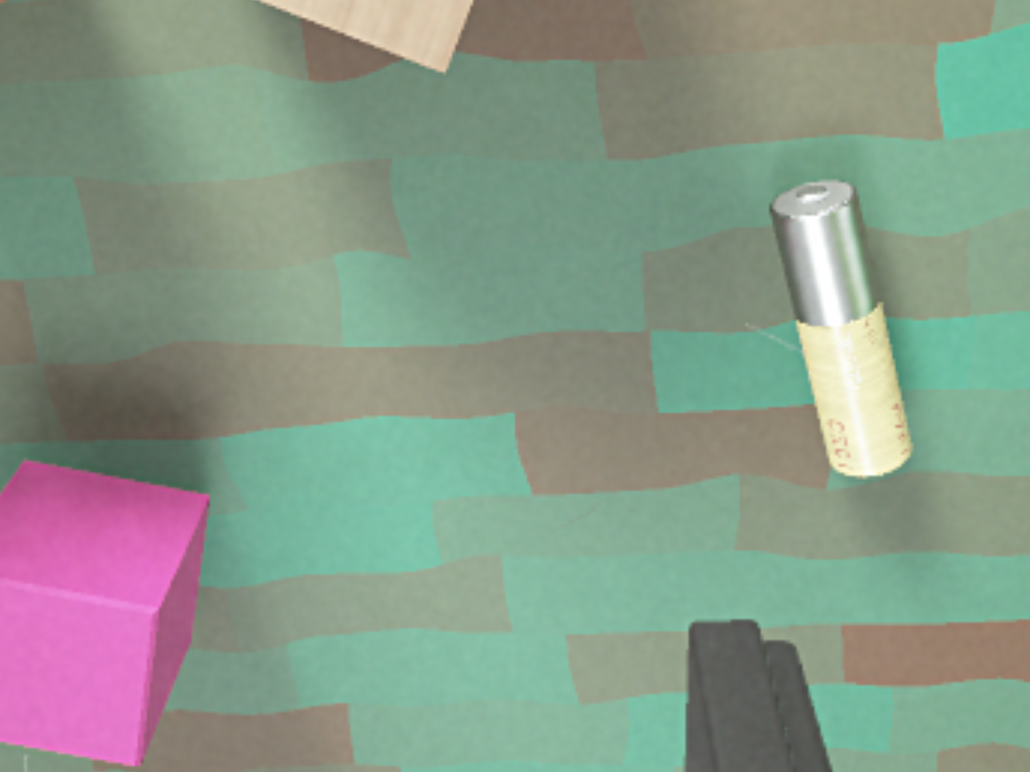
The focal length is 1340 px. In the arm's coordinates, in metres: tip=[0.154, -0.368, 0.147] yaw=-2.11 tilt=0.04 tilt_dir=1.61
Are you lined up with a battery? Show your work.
Battery: at (842, 327)
Where the gripper would land: (442, 127)
Gap right in the picture ~ 0.065 m
Gap up in the picture ~ -0.030 m
Picture right, in the arm's axes = (cos(yaw), sin(yaw)) = (cos(-2.11), sin(-2.11)) = (-0.513, -0.858)
Picture up, in the arm's axes = (-sin(yaw), cos(yaw)) = (0.858, -0.513)
Move = gap right * picture right + gap up * picture up = 0.065 * (-0.513, -0.858) + (-0.030) * (0.858, -0.513) = (-0.059, -0.040) m
New position = tip + move = (0.154, -0.368) + (-0.059, -0.040) = (0.095, -0.408) m
Distance to move = sqrt((-0.059)**2 + (-0.040)**2) = 0.071 m
Lined up (within 0.02 m)? 0.071 >= 0.02, so no
